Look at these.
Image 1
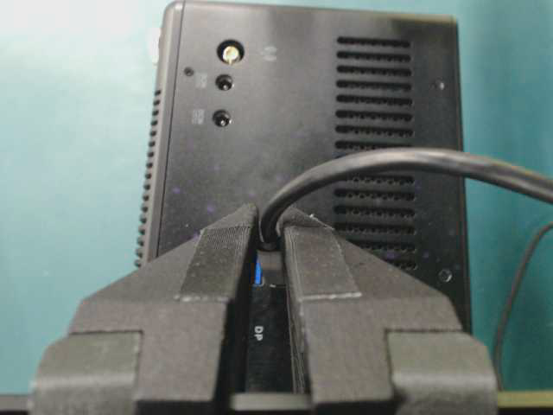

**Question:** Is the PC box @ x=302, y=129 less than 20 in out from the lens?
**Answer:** Yes.

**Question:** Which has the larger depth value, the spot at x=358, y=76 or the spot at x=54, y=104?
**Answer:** The spot at x=54, y=104.

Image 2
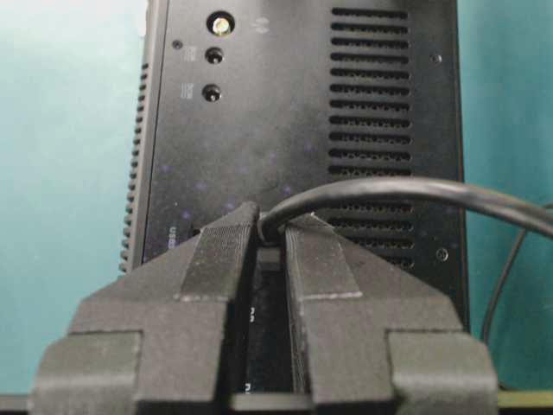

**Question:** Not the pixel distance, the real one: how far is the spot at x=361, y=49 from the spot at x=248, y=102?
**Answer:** 1.8 in.

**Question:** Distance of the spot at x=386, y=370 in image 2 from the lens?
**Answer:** 3.0 in.

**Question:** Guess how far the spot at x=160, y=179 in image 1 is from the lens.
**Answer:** 8.0 in.

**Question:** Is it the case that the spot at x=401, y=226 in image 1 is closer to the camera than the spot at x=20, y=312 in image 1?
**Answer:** Yes.

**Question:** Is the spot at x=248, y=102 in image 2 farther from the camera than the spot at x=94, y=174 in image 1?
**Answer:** No.

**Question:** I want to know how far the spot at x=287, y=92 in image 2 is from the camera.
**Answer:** 8.0 in.

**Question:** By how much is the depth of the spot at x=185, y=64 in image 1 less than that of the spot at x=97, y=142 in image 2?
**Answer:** 6.8 in.

